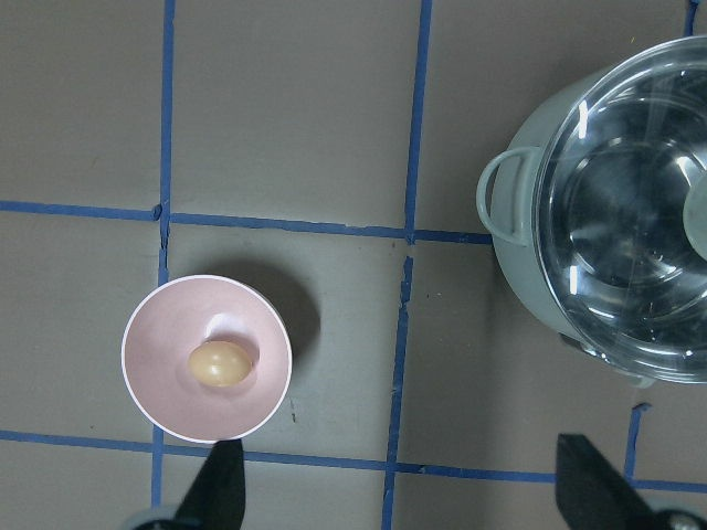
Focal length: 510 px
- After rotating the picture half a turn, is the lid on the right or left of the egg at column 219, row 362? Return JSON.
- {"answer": "left"}
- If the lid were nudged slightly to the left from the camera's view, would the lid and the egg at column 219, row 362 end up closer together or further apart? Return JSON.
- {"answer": "closer together"}
